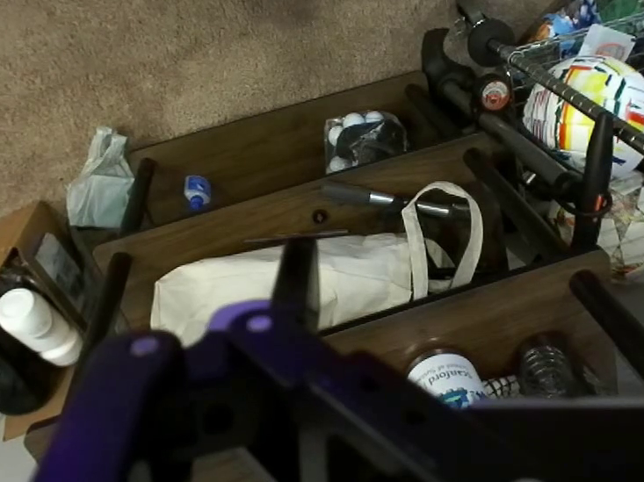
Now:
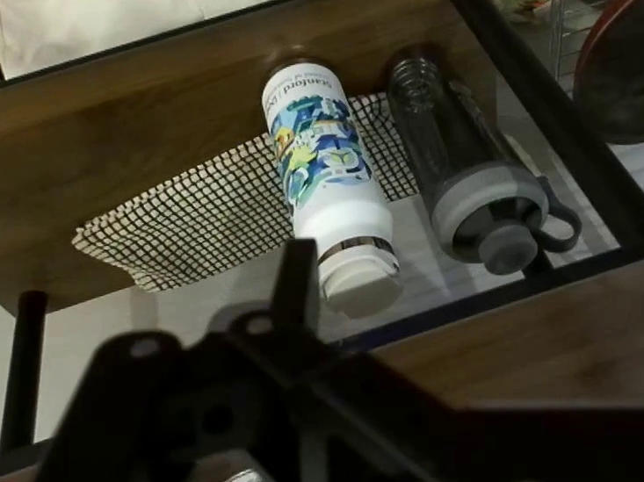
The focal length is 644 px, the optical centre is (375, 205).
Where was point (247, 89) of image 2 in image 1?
hidden
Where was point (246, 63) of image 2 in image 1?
[391, 354]
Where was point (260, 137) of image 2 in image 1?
hidden
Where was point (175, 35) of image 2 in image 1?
[333, 332]
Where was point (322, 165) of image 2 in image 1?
hidden
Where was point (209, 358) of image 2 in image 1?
on the gripper
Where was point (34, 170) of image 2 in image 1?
hidden
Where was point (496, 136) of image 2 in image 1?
hidden
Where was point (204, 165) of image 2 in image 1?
hidden
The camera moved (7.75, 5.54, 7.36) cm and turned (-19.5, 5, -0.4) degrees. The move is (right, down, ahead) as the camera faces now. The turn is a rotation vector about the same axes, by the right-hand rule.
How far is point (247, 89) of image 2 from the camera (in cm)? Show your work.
Same point in image 1: hidden, so can't triangulate
Depth ≈ 61.6 cm
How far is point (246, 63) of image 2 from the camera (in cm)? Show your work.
Same point in image 1: (391, 354)
Lens distortion: small
Corrected for the turn = (391, 354) rotated by (19.5, -5, 0.4) degrees = (334, 132)
Parallax in x = 334 − 246 = 88 px
Pixels from centre = 334 − 375 = -41 px
Depth = (focal length × move right − pixels from centre × move ahead) ÷ parallax = (644 × 7.75 − (-41) × 7.36) ÷ 88 = (4991 − (-301.76)) ÷ 88 = 5292.76 ÷ 88 = 60.1 cm
